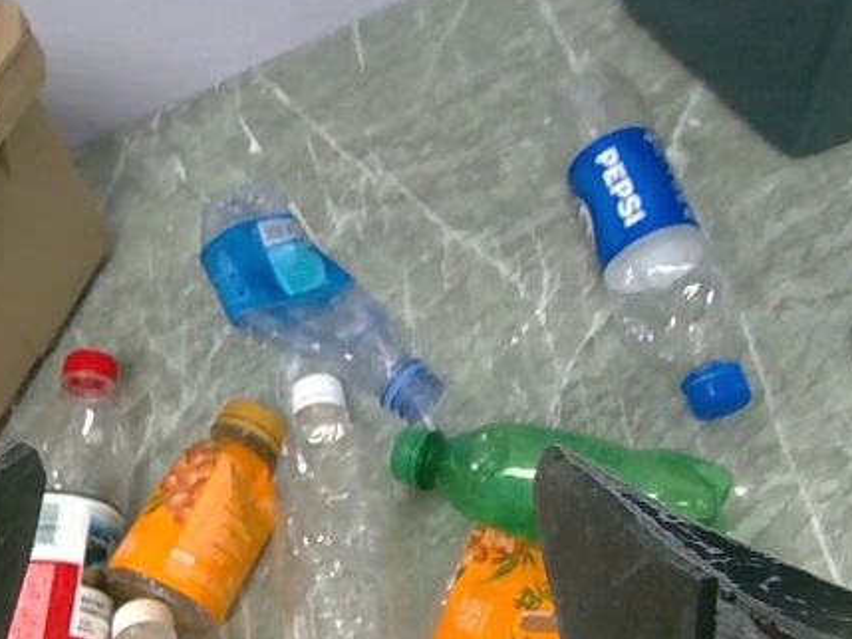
Query: On a mirror-reversed display of this view, which side of the blue cap at (715, 389) would the crushed green bottle at (477, 465) show up on, left or right? Format: JSON
Result: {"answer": "right"}
Query: Would a person facing the camera need to reach to their left to get the blue cap at (715, 389)? Format: JSON
Result: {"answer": "yes"}
